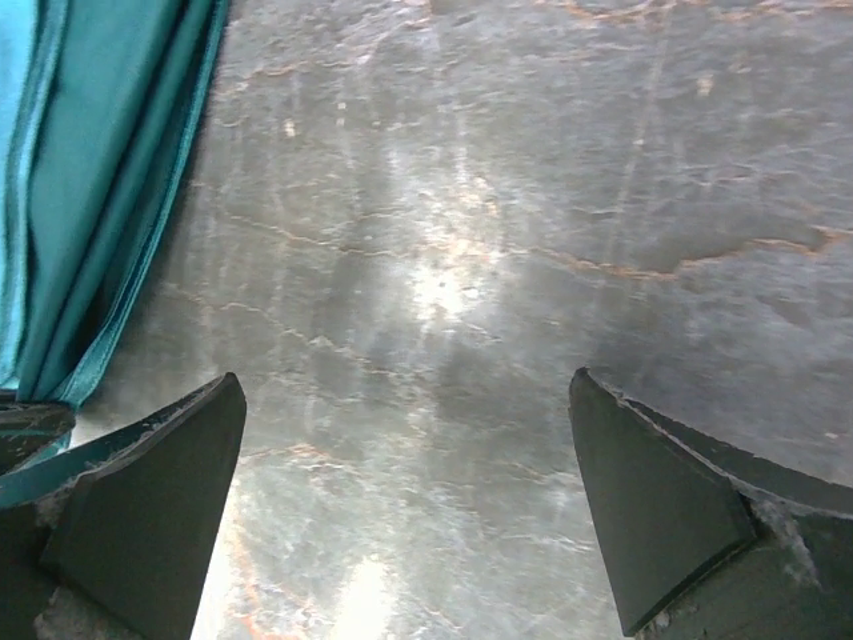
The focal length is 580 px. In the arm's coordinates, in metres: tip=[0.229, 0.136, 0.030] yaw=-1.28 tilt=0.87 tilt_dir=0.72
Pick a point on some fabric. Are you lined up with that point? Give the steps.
Fabric: pixel (67, 80)
Where the gripper would land if it went straight down: (442, 370)
Error right in the image: about -0.158 m
Error up in the image: about 0.101 m
Image right, in the arm's axes = (cos(yaw), sin(yaw)) = (cos(-1.28), sin(-1.28)) = (0.287, -0.958)
Image up, in the arm's axes = (-sin(yaw), cos(yaw)) = (0.958, 0.287)
Move = error right * image right + error up * image up = -0.158 * (0.287, -0.958) + 0.101 * (0.958, 0.287) = (0.051, 0.180) m
Target = tip + move = (0.229, 0.136) + (0.051, 0.180) = (0.280, 0.316) m
Distance to move = sqrt(0.051^2 + 0.180^2) = 0.187 m
Lined up (within 0.02 m)? 0.187 >= 0.02, so no
